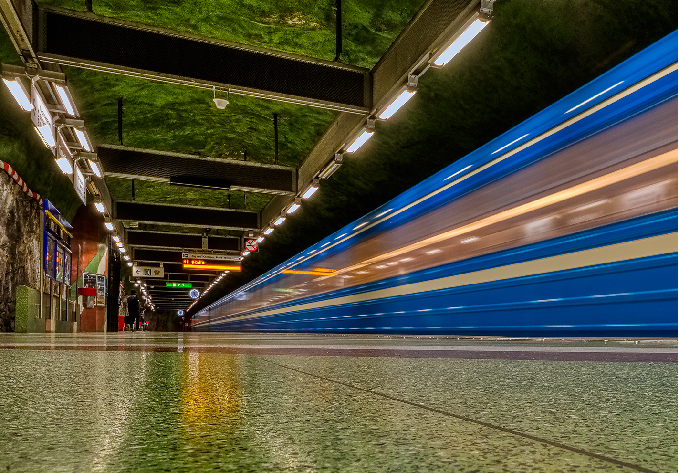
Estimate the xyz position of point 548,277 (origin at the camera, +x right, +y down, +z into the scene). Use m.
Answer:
(1.96, 0.38, 4.48)

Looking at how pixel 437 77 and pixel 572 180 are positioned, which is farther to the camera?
pixel 437 77

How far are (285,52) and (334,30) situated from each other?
0.82m

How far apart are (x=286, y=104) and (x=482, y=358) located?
7.90 m

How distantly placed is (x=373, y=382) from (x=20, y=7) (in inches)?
229

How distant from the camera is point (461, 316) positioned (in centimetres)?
575

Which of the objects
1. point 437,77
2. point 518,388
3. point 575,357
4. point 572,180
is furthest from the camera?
point 437,77

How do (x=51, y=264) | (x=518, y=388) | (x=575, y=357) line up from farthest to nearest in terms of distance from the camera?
(x=51, y=264) > (x=575, y=357) > (x=518, y=388)

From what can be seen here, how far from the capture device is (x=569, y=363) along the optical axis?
6.95 ft

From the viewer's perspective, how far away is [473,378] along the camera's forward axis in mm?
1613

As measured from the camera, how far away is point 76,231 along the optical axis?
18500 millimetres

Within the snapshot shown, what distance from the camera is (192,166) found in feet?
36.5

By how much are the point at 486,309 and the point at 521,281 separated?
0.62m

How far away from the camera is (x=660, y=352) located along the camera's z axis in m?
2.83

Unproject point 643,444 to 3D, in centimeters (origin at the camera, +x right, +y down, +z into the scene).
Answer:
(46, 31, 72)

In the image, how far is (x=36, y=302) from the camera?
11.7 m

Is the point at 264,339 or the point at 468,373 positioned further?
the point at 264,339

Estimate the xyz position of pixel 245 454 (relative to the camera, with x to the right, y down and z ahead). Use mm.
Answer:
(-133, 305, 671)

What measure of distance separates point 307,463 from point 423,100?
26.0ft

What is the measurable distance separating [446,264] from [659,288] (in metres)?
2.76

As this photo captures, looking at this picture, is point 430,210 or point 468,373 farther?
point 430,210

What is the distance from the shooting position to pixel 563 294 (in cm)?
429

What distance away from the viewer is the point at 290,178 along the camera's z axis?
12.3 meters
